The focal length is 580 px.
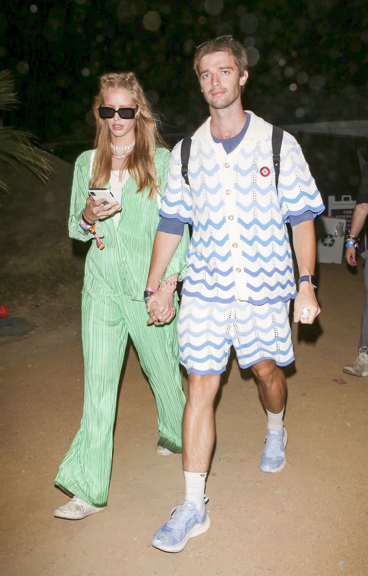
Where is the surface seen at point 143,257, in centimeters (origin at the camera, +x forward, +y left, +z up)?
(319, 22, 17)

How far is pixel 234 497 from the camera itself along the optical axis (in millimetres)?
3275

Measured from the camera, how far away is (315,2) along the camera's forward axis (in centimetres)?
1670

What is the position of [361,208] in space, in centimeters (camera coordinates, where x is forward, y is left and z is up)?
(504, -154, 69)

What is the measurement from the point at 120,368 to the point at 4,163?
875 centimetres

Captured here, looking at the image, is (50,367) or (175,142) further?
(175,142)

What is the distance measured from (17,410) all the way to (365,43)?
16.1 meters

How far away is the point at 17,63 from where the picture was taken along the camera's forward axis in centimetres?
1598

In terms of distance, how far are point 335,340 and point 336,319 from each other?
965mm

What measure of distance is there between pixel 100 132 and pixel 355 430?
2680mm

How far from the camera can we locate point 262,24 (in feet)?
55.7

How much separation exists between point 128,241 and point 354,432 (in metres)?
2.19

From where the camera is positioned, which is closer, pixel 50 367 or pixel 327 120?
pixel 50 367

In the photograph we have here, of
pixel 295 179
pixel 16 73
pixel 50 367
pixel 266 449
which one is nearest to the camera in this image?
pixel 295 179

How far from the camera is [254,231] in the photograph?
9.31 ft

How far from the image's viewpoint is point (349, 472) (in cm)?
349

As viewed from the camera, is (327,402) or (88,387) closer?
(88,387)

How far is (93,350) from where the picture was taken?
121 inches

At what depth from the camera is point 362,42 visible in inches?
667

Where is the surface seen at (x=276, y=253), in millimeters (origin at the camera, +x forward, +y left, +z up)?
(2881, -461, 174)

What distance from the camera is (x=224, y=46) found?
282cm

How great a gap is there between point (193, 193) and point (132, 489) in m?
1.77

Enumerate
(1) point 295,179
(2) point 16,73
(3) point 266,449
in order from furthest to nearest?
1. (2) point 16,73
2. (3) point 266,449
3. (1) point 295,179
